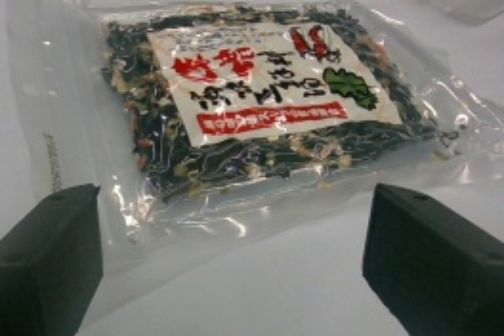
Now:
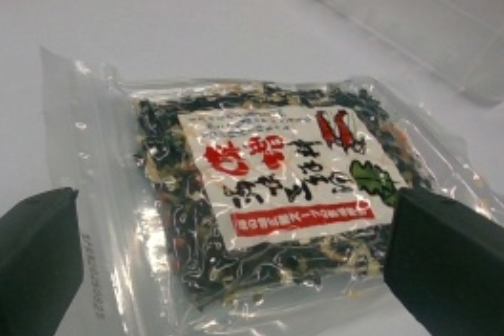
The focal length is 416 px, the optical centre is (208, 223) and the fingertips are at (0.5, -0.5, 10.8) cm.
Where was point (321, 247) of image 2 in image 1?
[290, 143]
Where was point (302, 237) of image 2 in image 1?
[271, 135]
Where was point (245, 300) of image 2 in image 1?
[210, 194]
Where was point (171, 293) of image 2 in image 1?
[135, 187]
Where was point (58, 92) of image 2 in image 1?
[23, 13]
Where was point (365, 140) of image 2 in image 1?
[340, 51]
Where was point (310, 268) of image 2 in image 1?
[278, 162]
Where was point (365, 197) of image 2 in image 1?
[338, 99]
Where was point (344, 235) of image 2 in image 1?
[315, 132]
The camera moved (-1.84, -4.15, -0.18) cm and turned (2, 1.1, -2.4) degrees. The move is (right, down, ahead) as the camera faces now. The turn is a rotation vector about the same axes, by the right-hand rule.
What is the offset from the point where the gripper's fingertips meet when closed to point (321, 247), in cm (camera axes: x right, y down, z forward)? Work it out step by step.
Match in image 1: (290, 143)
Lens distortion: small
With the camera's turn undone = (290, 143) rotated by (-2, -1.1, 2.4) degrees = (284, 162)
Shift in y = 162 - 247 = -85 px
Pixels from centre = 162 - 223 = -61 px
Depth = (focal length * move down - pixels from centre * move ahead) / shift = (416 * (-4.15) - (-61) * (-0.18)) / (-85) = (-1726.4 - 10.98) / (-85) = -1737.38 / (-85) = 20.4 cm
Right of the camera = (x - centre x) * depth / focal length = (321 - 208) * 20.4 / 416 = 5.5 cm
Down from the camera = (y - centre y) * depth / focal length = (247 - 223) * 20.4 / 416 = 1.2 cm
Offset = (right, down, depth) - fingertips = (5.5, 1.2, 20.4) - (0.5, -0.5, 10.8) = (5.0, 1.7, 9.6) cm
Would closing now pinch that exact spot? no
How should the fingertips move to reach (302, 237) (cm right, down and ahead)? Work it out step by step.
Match in image 1: (271, 135)
Lens distortion: small
With the camera's turn undone = (271, 135) rotated by (-2, -1.1, 2.4) degrees = (266, 153)
Shift in y = 153 - 237 = -84 px
Pixels from centre = 153 - 223 = -70 px
Depth = (focal length * move down - pixels from centre * move ahead) / shift = (416 * (-4.15) - (-70) * (-0.18)) / (-84) = (-1726.4 - 12.6) / (-84) = -1739 / (-84) = 20.7 cm
Right of the camera = (x - centre x) * depth / focal length = (302 - 208) * 20.7 / 416 = 4.7 cm
Down from the camera = (y - centre y) * depth / focal length = (237 - 223) * 20.7 / 416 = 0.7 cm
Offset = (right, down, depth) - fingertips = (4.7, 0.7, 20.7) - (0.5, -0.5, 10.8) = (4.2, 1.2, 9.9) cm
Would closing now pinch that exact spot? no
